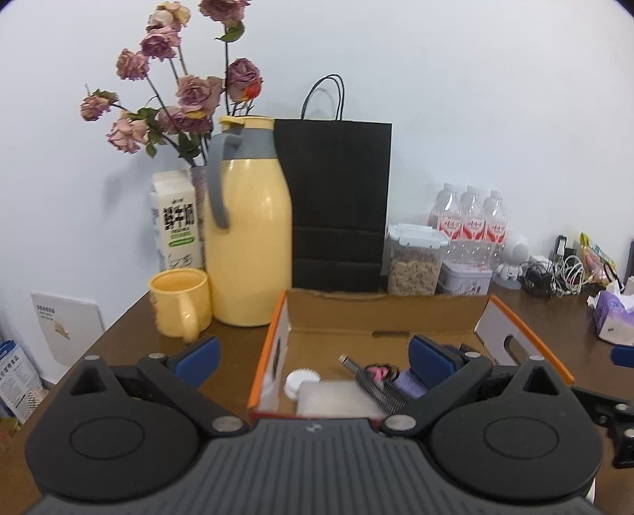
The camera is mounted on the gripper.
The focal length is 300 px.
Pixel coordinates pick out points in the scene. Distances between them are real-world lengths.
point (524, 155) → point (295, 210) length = 0.599 m
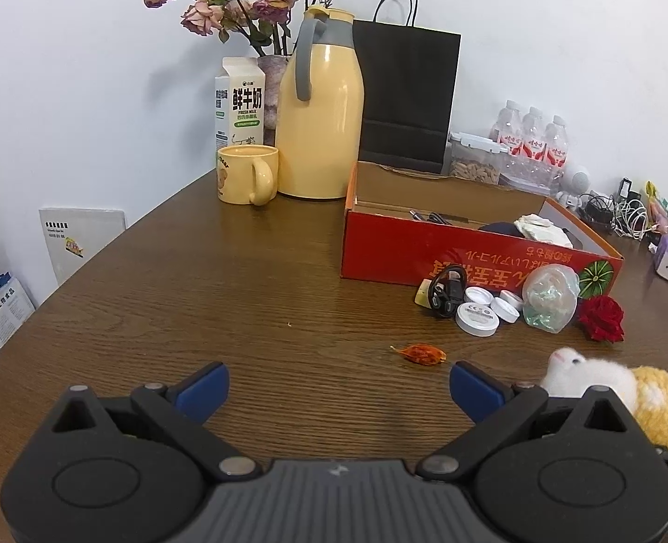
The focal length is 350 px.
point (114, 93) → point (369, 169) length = 0.746 m
